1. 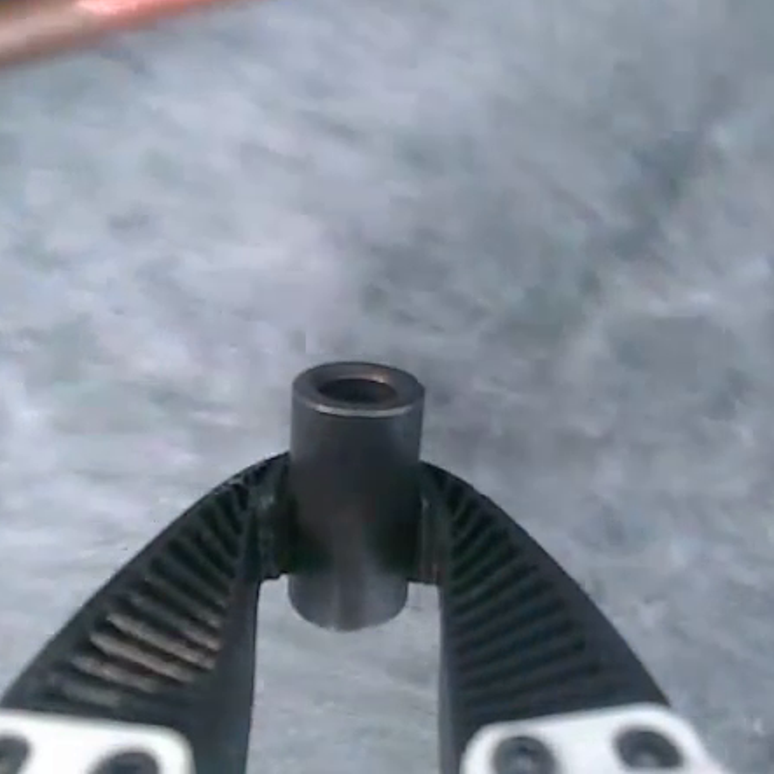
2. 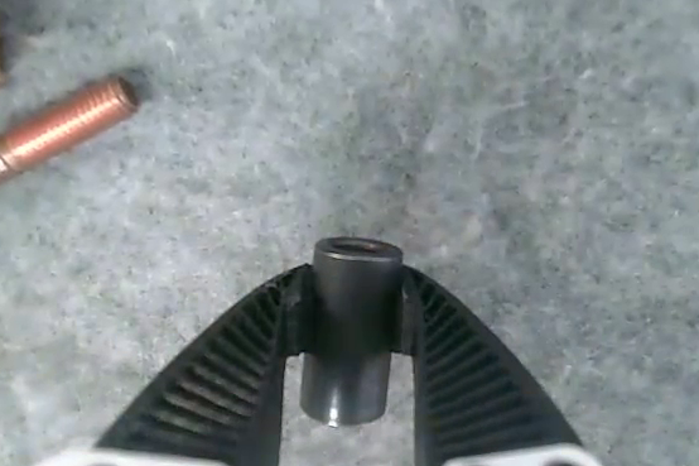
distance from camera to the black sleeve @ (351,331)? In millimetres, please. Depth: 116 mm.
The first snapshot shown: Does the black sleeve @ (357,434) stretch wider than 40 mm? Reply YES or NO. NO
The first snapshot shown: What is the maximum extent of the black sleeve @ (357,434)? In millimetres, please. Roughly 39 mm at its longest.
